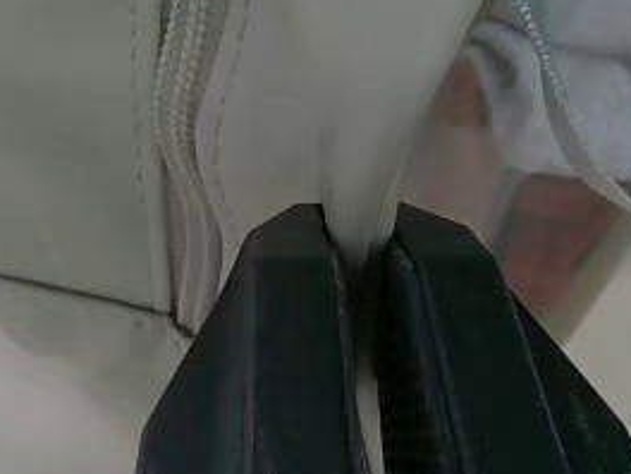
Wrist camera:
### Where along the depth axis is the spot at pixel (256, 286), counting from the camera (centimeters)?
about 8 cm

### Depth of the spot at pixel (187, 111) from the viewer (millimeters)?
about 112 mm

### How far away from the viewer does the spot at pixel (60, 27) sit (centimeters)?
about 11 cm

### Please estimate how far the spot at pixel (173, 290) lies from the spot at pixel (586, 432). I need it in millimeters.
about 84 mm

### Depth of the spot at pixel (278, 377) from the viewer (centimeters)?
about 7 cm

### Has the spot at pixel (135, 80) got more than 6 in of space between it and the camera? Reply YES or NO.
NO

